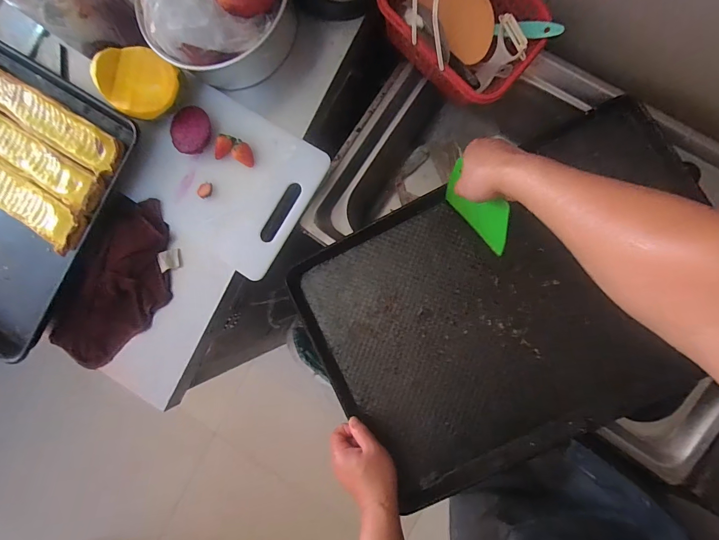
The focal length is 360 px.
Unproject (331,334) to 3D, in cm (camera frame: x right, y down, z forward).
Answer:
(-4.5, 10.1, 57.9)

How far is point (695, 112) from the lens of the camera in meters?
0.560

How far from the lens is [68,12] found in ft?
1.601

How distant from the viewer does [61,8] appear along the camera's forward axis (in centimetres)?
48.0

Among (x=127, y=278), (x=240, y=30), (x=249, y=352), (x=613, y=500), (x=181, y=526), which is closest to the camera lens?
(x=613, y=500)

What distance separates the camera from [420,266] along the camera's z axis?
0.581 metres

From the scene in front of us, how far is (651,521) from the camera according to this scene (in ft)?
1.179

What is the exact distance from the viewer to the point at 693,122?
0.569 m

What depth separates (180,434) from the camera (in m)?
1.510

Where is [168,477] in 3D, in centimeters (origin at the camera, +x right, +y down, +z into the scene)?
(-78.3, 84.9, 149.6)

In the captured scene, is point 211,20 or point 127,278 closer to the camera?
point 211,20

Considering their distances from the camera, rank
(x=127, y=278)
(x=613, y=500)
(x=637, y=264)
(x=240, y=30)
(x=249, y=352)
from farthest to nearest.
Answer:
(x=249, y=352)
(x=127, y=278)
(x=240, y=30)
(x=613, y=500)
(x=637, y=264)

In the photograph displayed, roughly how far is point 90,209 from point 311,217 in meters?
0.316

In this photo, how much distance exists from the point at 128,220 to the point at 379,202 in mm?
445

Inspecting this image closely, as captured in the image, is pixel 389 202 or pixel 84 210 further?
pixel 389 202

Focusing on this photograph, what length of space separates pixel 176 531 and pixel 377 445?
1.446 meters

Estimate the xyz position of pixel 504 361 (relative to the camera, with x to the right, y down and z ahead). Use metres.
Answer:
(0.219, 0.137, 0.550)

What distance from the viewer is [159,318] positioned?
55.8 cm

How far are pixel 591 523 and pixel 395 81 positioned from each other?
65.3cm

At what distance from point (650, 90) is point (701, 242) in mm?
489

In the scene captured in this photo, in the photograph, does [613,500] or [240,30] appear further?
[240,30]

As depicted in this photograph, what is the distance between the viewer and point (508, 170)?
380 mm

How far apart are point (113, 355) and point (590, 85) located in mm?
842
